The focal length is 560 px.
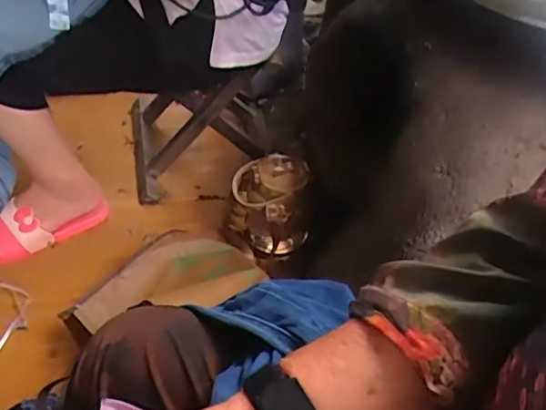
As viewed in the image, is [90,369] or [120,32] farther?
[120,32]

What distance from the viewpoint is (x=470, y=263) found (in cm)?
30.5

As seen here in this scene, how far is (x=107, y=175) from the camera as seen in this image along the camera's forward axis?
3.696ft

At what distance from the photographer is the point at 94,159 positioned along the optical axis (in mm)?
1149

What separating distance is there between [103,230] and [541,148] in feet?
2.465

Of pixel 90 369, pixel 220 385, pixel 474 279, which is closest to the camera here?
pixel 474 279

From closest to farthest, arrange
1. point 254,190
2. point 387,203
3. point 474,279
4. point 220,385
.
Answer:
point 474,279 → point 220,385 → point 387,203 → point 254,190

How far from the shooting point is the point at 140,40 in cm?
76.7

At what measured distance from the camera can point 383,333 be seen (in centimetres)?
28.4

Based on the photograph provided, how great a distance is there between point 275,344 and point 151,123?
0.961 meters

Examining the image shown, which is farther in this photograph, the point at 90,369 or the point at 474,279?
the point at 90,369

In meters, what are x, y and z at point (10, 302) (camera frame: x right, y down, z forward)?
(-0.423, 0.156, 0.899)

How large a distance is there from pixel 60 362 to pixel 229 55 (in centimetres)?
51.7

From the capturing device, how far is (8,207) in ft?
3.150

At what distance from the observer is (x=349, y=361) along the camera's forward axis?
11.08 inches

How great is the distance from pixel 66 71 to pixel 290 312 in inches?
23.32

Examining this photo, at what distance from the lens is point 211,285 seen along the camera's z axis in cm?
71.5

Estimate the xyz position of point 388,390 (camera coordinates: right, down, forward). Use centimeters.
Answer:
(5.8, 9.3, 28.0)

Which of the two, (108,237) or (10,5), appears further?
(108,237)

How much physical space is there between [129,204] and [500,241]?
34.34 inches

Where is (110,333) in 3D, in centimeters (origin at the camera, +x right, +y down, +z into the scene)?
(-12.3, 9.7, 42.2)

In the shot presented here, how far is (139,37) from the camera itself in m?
0.764

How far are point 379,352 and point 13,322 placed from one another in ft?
2.485
